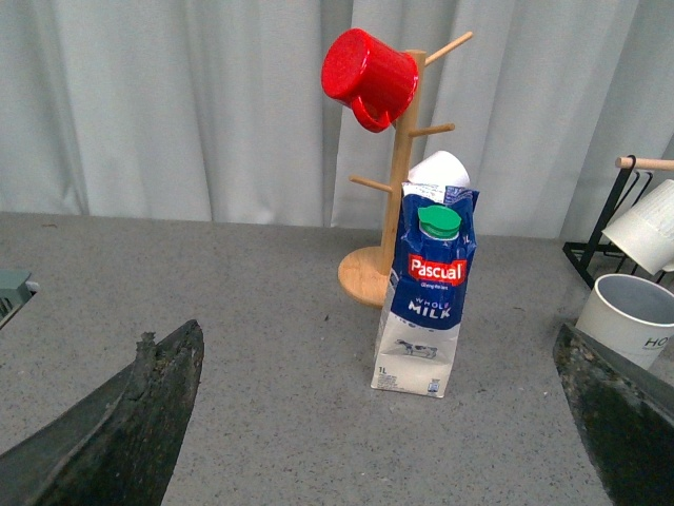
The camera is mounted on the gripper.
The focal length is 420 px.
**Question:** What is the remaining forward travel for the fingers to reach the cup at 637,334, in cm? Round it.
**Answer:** ~23 cm

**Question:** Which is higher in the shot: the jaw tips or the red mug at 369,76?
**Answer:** The red mug at 369,76

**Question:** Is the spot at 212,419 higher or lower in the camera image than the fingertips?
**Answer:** Lower

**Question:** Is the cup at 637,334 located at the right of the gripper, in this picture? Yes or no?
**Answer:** Yes

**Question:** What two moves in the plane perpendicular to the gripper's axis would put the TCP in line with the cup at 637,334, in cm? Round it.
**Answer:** Right: 28 cm, then down: 20 cm

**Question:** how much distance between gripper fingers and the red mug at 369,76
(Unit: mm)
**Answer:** ~329 mm

